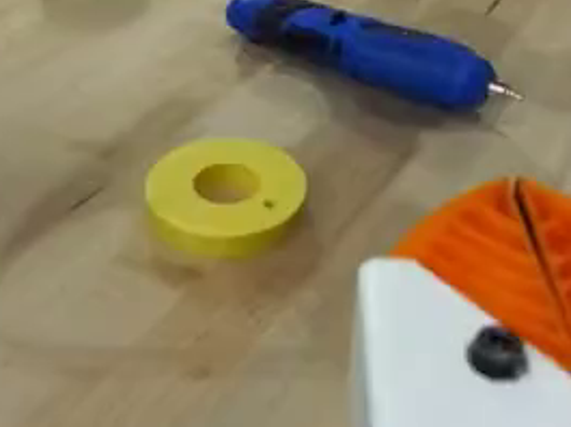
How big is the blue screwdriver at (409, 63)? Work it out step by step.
Physical size ≈ 22.4 cm
Edge pixels: (226, 11), (521, 95)
Size in the image = √((521 - 226)² + (95 - 11)²) = 307 px
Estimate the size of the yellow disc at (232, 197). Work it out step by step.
Physical size ≈ 8.4 cm
Edge pixels: (147, 197), (304, 197)
Size in the image = 304 - 147 = 157 px
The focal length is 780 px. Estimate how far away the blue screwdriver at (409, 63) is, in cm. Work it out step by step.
Depth = focal length · physical size / size in the image = 780 · 22.4 / 307 = 56.9 cm
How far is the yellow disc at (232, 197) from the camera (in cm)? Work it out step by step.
Depth = focal length · physical size / size in the image = 780 · 8.4 / 157 = 41.7 cm
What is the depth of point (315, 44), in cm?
55.7
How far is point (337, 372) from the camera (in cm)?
35.2
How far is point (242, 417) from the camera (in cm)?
33.0
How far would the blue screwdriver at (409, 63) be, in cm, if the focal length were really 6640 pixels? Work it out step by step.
Depth = focal length · physical size / size in the image = 6640 · 22.4 / 307 = 484.5 cm
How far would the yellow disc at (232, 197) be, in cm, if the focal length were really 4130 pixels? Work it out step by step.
Depth = focal length · physical size / size in the image = 4130 · 8.4 / 157 = 221.0 cm
